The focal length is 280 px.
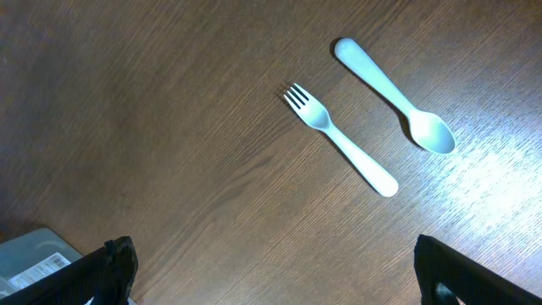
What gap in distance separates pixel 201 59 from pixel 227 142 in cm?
9.5

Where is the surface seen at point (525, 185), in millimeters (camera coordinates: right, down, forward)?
(274, 37, 290)

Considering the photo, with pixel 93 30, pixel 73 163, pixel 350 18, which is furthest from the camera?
pixel 73 163

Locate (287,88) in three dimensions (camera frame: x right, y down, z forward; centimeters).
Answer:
(2.0, -6.8, 29.5)

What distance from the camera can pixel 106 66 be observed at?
0.308 m

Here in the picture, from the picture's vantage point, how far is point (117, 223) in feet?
1.103

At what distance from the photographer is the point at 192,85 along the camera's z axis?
30.3 centimetres

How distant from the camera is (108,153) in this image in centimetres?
32.3

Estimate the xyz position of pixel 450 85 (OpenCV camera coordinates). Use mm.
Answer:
(188, -69, 281)

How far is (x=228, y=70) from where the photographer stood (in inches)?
11.72

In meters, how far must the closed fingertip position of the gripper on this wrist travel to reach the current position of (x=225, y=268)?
0.267

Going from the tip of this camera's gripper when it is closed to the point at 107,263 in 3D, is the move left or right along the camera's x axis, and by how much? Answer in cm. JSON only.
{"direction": "left", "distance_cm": 4.7}

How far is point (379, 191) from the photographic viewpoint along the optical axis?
0.974 ft

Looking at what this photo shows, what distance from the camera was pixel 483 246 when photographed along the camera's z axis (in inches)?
11.96

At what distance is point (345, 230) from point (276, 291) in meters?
0.113

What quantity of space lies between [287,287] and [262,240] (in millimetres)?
68

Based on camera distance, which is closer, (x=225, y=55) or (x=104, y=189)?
(x=225, y=55)

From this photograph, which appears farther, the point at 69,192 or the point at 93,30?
the point at 69,192

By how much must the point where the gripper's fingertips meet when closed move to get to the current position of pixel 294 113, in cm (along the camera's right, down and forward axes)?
(2.8, -7.6, 20.4)

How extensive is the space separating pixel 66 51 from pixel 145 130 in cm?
12.5

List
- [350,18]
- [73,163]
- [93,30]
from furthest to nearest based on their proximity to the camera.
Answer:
[73,163]
[93,30]
[350,18]

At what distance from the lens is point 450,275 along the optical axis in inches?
3.01

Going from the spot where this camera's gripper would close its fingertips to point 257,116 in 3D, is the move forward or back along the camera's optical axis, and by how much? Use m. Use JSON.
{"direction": "forward", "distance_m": 0.207}

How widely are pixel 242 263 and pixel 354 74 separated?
251 millimetres

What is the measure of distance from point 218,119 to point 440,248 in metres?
0.257

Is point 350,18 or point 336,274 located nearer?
point 350,18

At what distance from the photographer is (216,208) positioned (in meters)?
0.323
